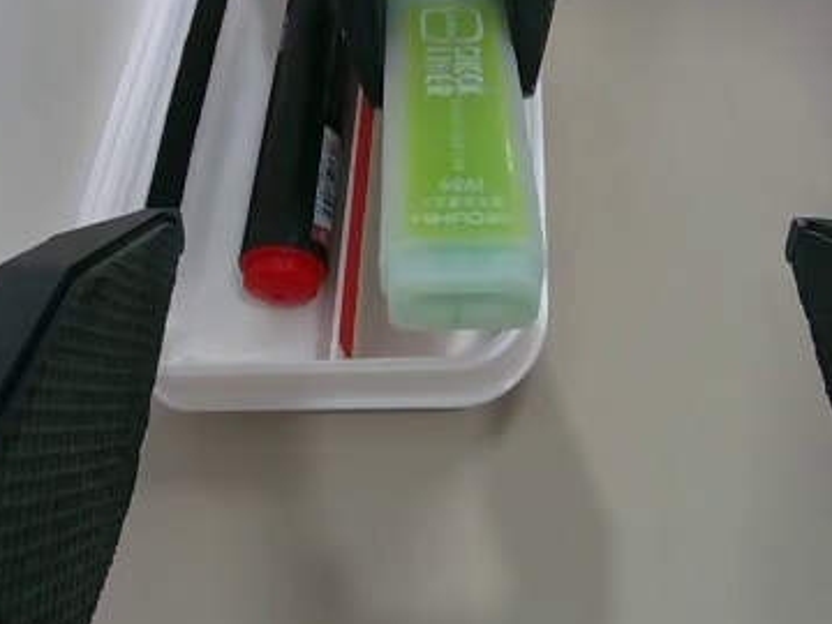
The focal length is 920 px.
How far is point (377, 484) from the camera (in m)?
0.171
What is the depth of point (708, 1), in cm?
22.8
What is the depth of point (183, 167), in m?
0.212
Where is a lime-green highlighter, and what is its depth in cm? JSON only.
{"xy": [461, 204], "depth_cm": 14.2}
